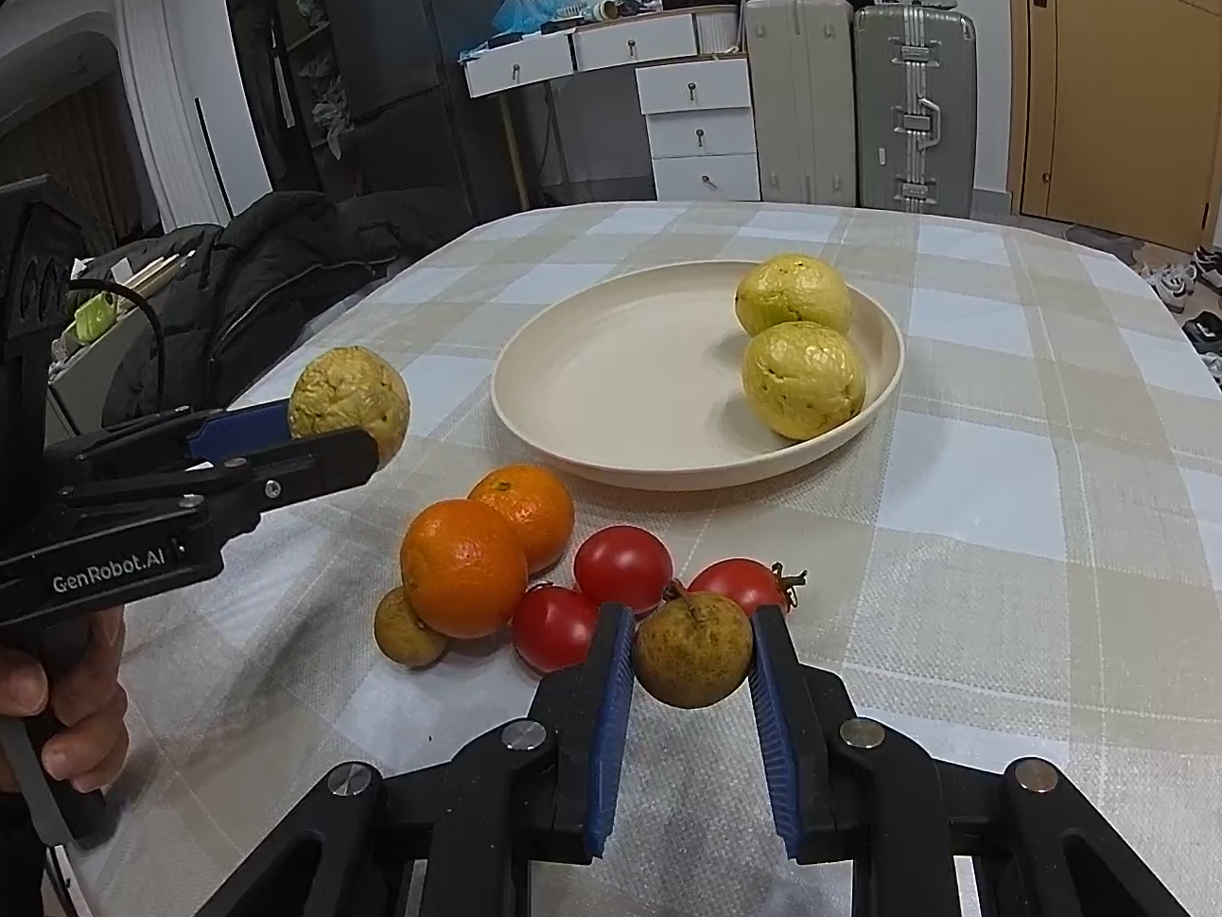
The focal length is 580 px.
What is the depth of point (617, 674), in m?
0.093
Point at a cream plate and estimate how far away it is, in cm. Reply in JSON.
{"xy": [621, 381], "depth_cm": 29.2}
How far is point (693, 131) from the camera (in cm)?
161.1
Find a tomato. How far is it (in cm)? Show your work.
Position in the image: (621, 565)
Edge pixels: (576, 553), (671, 580)
Apparent size = √((671 - 576)² + (580 - 553)²) = 99 px
Real size ≈ 3.0 cm
Distance from the camera = focal length × real size / apparent size = 580 × 3.0 / 99 = 17.6 cm
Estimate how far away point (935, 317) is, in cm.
32.0
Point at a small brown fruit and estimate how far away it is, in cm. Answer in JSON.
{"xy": [695, 646], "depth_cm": 10.0}
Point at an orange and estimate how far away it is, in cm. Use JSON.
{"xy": [463, 565], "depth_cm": 15.1}
